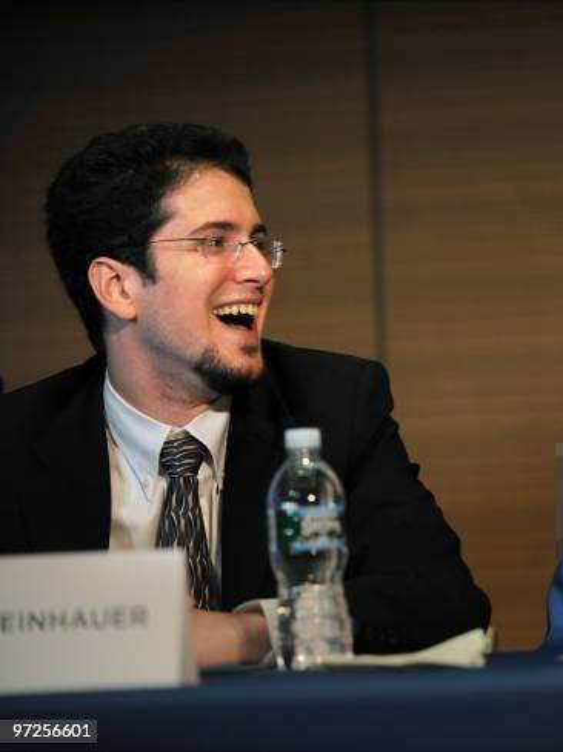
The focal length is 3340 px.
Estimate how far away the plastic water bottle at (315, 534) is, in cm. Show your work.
Edges: (301, 427), (315, 667)
True span ≈ 21.3 cm
Span in pixels = √((315 − 301)² + (667 − 427)²) = 240 px
Distance from the camera = focal length × true span / span in pixels = 3340 × 21.3 / 240 = 296.4 cm
